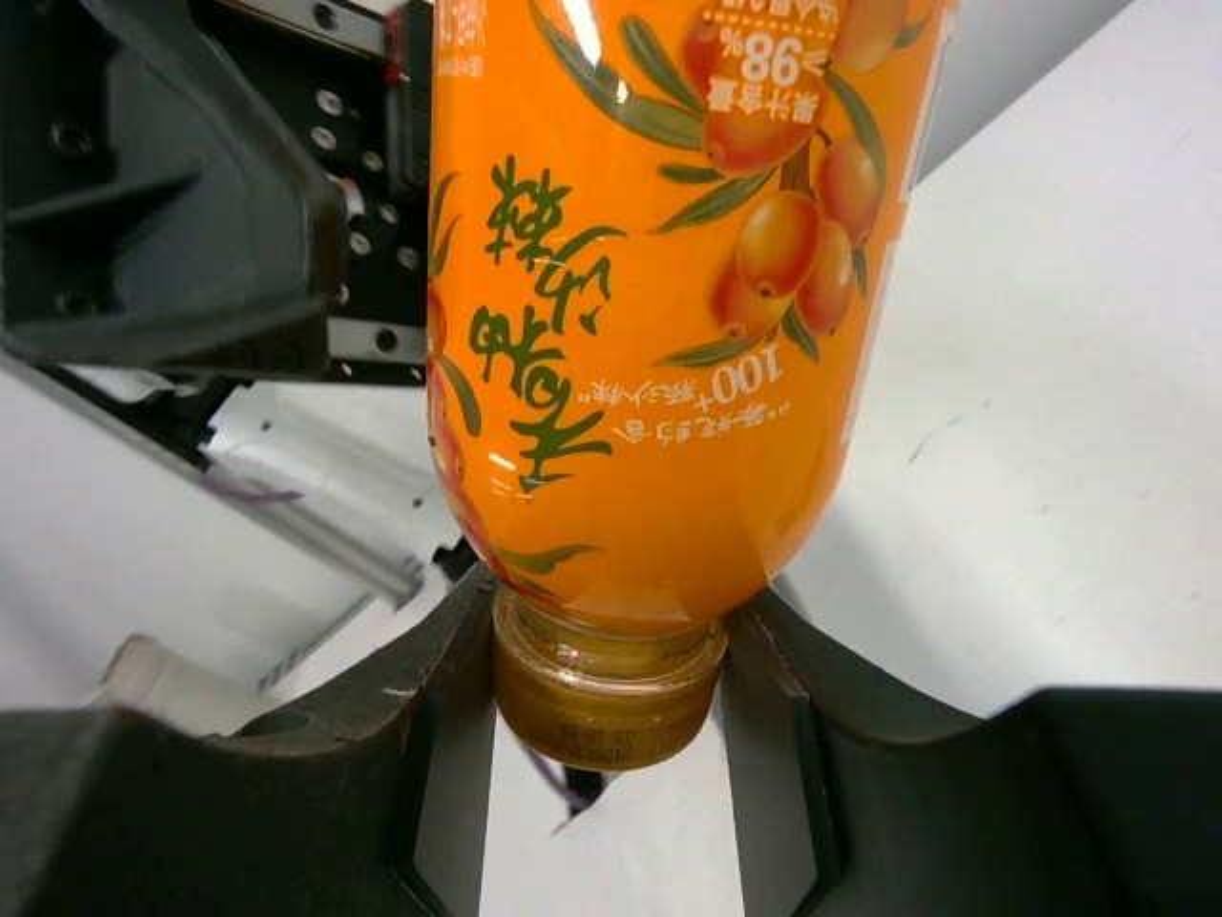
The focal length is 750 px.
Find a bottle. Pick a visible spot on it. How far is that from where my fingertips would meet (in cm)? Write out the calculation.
Where the fingertips would meet: at (610, 582), depth: about 14.9 cm
Bottle: at (673, 182), depth: about 7.4 cm
Forward = object depth - fingertip depth = 7.4 - 14.9 = -7.5 cm
Right of the fingertips: about 0.7 cm
Down from the fingertips: about -5.1 cm
Distance = sqrt(forward^2 + right^2 + down^2) = sqrt((-7.5)^2 + 0.7^2 + (-5.1)^2) = 9.1 cm
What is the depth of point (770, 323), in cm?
8.2
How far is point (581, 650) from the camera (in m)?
0.109
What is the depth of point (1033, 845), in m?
0.040
